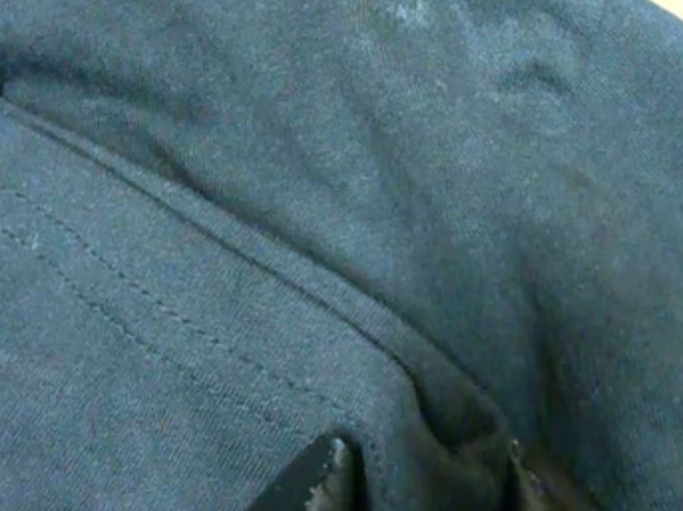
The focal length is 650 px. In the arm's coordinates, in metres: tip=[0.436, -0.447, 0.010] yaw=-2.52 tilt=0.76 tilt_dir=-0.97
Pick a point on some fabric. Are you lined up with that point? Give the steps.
Fabric: pixel (281, 173)
Where the gripper would land if lowered vertically: (423, 470)
Offset right in the image ≈ -0.025 m
Offset up in the image ≈ 0.049 m
Image right, in the arm's axes = (cos(yaw), sin(yaw)) = (cos(-2.52), sin(-2.52)) = (-0.813, -0.582)
Image up, in the arm's axes = (-sin(yaw), cos(yaw)) = (0.582, -0.813)
Move = offset right · image right + offset up · image up = -0.025 · (-0.813, -0.582) + 0.049 · (0.582, -0.813) = (0.049, -0.025) m
Goal = tip + move = (0.436, -0.447) + (0.049, -0.025) = (0.485, -0.472) m
Distance to move = √(0.049² + (-0.025)²) = 0.055 m
Lined up (within 0.02 m)? 0.055 ≥ 0.02, so no
